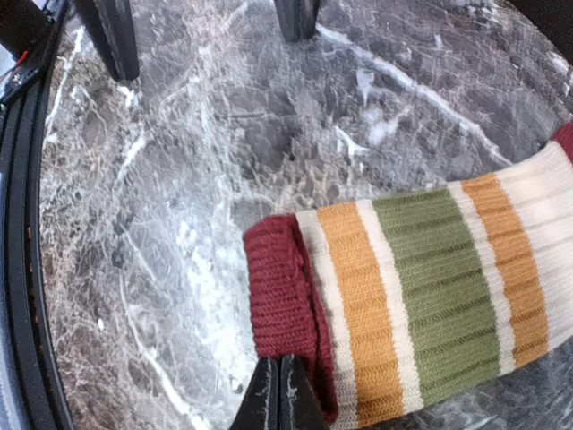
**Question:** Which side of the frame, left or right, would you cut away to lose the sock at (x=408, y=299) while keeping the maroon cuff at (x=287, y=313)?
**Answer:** right

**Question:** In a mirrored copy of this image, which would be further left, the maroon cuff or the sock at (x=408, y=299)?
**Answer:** the sock

